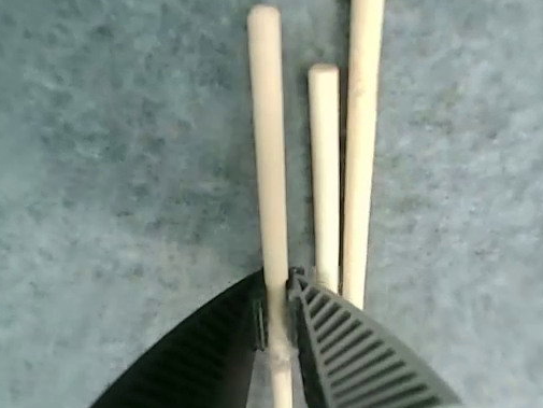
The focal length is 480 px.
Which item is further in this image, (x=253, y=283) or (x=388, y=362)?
(x=253, y=283)

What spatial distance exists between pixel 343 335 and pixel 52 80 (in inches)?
3.21

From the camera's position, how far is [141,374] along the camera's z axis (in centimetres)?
9.2

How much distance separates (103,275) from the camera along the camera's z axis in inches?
5.44

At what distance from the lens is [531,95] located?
9.4 centimetres

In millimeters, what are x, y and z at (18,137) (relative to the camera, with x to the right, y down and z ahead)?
(-58, -15, 115)

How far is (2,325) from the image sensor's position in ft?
0.514

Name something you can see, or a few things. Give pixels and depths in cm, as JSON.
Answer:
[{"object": "pale round wooden chopstick", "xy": [268, 150], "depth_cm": 10.2}]

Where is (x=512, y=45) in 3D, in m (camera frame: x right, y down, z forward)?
(0.045, -0.030, 0.090)

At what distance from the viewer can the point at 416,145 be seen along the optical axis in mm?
104

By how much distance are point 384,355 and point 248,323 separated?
0.107ft

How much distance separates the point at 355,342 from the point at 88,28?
82 mm

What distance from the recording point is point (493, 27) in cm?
8.8

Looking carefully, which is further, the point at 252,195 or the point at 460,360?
the point at 460,360

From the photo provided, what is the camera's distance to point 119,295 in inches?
5.61

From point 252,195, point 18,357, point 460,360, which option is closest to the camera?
point 252,195

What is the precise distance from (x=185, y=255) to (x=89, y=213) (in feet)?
0.085

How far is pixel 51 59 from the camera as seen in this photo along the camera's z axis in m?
0.103
